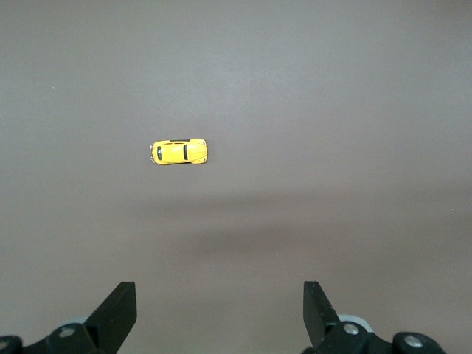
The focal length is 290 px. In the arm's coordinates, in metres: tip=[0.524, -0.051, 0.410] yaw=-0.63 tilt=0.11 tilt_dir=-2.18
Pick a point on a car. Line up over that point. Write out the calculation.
Car: pixel (166, 151)
Where the gripper would land: (232, 170)
Offset right in the image ≈ -0.123 m
Offset up in the image ≈ 0.044 m
Image right, in the arm's axes = (cos(yaw), sin(yaw)) = (cos(-0.63), sin(-0.63)) = (0.808, -0.589)
Image up, in the arm's axes = (-sin(yaw), cos(yaw)) = (0.589, 0.808)
Move = offset right × image right + offset up × image up = -0.123 × (0.808, -0.589) + 0.044 × (0.589, 0.808) = (-0.073, 0.108) m
Target = tip + move = (0.524, -0.051) + (-0.073, 0.108) = (0.451, 0.057) m
Length of the move = √((-0.073)² + 0.108²) = 0.130 m
Lined up before moving (within 0.02 m)? 0.130 ≥ 0.02, so no
